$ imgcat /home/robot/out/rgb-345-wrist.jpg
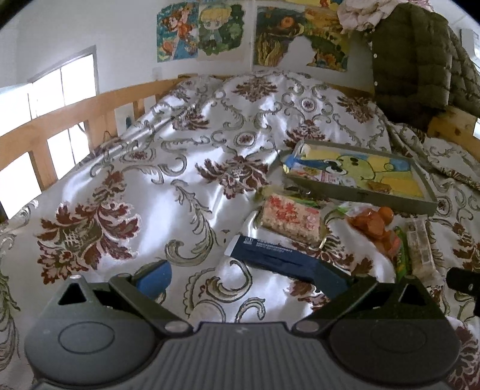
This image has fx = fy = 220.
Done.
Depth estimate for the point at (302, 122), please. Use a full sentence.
The depth of the point at (302, 122) is 67.9 centimeters.

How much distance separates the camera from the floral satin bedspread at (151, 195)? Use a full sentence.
From where the picture was taken, the floral satin bedspread at (151, 195) is about 30.2 centimeters away.

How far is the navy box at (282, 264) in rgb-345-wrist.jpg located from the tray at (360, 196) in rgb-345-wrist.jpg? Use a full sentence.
The segment joining the navy box at (282, 264) in rgb-345-wrist.jpg and the tray at (360, 196) in rgb-345-wrist.jpg has a length of 25.4 centimeters.

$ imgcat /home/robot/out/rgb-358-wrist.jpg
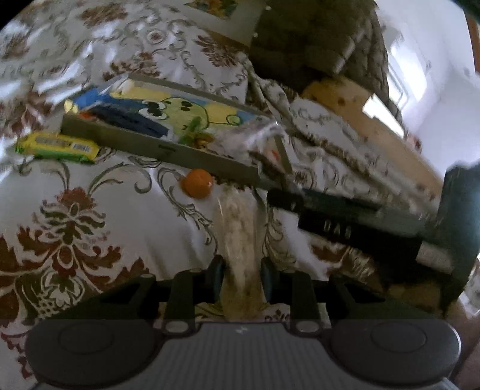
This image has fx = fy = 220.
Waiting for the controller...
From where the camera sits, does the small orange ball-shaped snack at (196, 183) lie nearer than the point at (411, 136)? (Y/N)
Y

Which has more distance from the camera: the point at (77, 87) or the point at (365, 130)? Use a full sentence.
Comparing the point at (77, 87) and the point at (365, 130), the more distant object is the point at (365, 130).

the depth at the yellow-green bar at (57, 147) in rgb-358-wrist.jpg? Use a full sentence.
The depth of the yellow-green bar at (57, 147) in rgb-358-wrist.jpg is 18.4 centimeters.

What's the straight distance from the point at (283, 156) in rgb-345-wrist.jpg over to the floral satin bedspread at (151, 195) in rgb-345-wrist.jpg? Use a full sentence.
The point at (283, 156) in rgb-345-wrist.jpg and the floral satin bedspread at (151, 195) in rgb-345-wrist.jpg sit about 39.7 centimeters from each other.

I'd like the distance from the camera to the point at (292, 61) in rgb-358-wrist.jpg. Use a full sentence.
The point at (292, 61) in rgb-358-wrist.jpg sits 66.0 centimeters from the camera.

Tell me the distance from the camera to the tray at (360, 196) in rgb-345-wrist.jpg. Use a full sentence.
The tray at (360, 196) in rgb-345-wrist.jpg lies at roughly 40.4 centimeters from the camera.

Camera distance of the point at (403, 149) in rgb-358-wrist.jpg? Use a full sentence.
Along the camera's viewing axis, the point at (403, 149) in rgb-358-wrist.jpg is 43.2 centimeters out.

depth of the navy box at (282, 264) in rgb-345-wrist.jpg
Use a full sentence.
The navy box at (282, 264) in rgb-345-wrist.jpg lies at roughly 26.1 centimeters from the camera.

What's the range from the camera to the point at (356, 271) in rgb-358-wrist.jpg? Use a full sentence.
The point at (356, 271) in rgb-358-wrist.jpg is at a depth of 28.1 centimeters.

